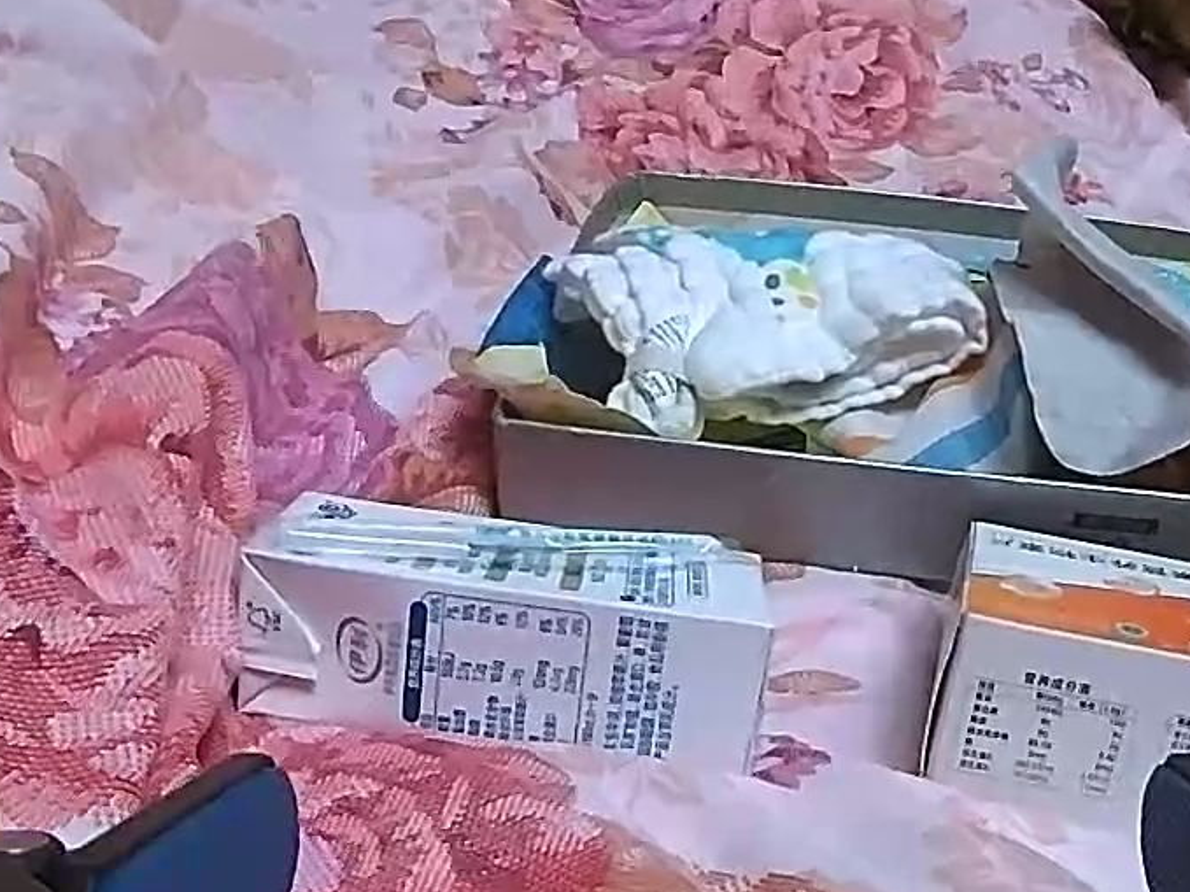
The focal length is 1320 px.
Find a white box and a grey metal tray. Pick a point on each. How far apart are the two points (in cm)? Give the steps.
White box: pixel (505, 631), depth ≈ 26.0 cm
Grey metal tray: pixel (894, 519), depth ≈ 33.8 cm
Offset across the image ≈ 9.0 cm
Depth offset = 33.8 - 26.0 = 7.8 cm
Distance = √(offset across the image² + depth offset²) = √(9.0² + 7.8²) = 11.9 cm
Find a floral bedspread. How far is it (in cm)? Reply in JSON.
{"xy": [95, 251], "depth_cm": 37.7}
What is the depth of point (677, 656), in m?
0.262
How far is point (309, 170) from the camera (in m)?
0.530
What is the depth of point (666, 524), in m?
0.349
